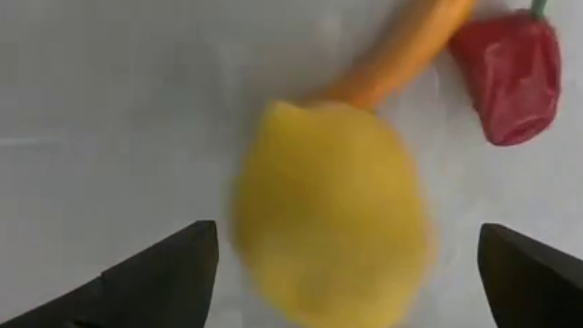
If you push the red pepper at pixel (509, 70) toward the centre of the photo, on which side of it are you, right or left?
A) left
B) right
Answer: B) right
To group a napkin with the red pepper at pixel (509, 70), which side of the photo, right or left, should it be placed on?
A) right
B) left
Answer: A) right
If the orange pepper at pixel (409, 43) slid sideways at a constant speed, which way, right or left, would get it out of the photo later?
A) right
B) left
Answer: B) left
